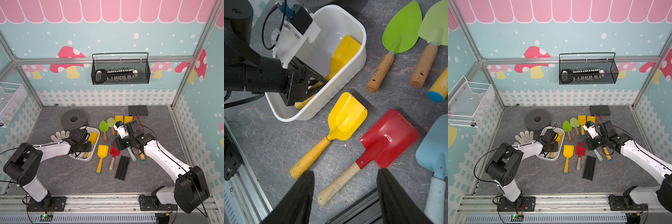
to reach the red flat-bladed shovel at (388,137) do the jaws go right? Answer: Yes
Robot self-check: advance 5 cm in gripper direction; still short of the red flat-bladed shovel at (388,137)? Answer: Yes
